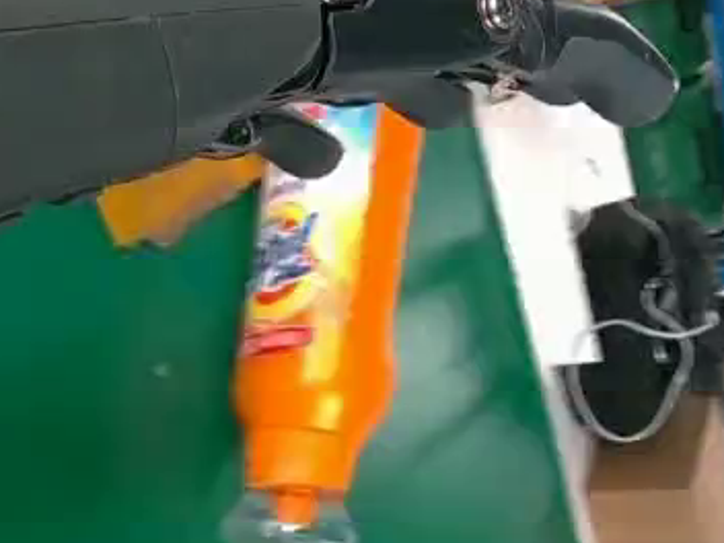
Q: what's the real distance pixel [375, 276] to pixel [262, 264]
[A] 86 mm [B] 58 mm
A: B
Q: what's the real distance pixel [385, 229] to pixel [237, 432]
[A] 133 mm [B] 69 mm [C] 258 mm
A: A
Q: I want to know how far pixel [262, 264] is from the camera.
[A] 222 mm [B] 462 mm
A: B
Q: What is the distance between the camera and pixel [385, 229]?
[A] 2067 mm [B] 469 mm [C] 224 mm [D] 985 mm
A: B
